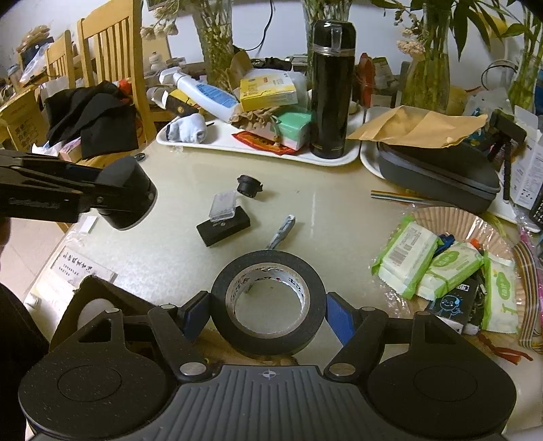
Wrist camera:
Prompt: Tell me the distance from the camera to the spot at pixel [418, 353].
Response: about 56 mm

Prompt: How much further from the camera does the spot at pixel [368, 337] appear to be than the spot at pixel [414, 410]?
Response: about 37 mm

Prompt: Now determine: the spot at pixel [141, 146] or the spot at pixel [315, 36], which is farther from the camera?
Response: the spot at pixel [141, 146]

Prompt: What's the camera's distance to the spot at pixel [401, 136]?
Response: about 295 mm

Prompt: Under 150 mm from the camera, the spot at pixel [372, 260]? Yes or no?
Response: no

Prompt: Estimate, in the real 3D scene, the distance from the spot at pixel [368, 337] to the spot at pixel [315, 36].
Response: about 374 mm

